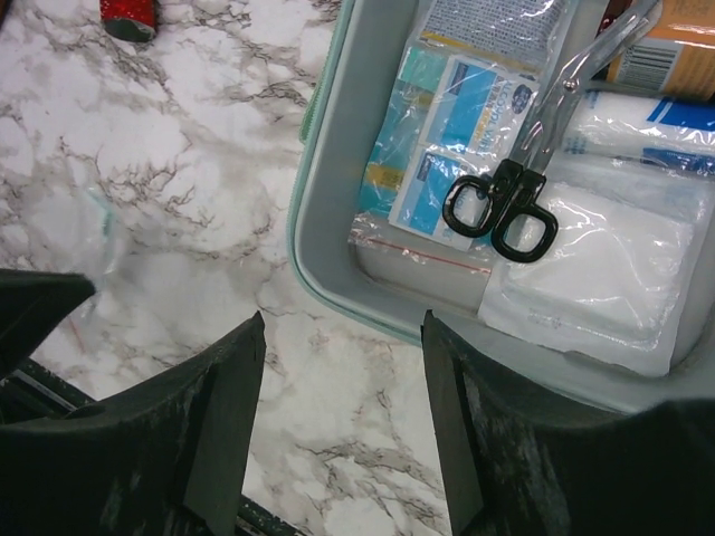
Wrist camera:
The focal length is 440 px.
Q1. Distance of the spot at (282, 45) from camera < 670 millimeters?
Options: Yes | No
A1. Yes

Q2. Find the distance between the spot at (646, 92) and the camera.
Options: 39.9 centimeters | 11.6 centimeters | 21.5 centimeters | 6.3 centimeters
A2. 21.5 centimeters

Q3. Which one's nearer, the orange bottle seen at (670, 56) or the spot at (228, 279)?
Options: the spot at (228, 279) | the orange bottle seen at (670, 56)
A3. the orange bottle seen at (670, 56)

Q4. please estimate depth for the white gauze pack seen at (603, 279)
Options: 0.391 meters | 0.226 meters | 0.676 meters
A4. 0.226 meters

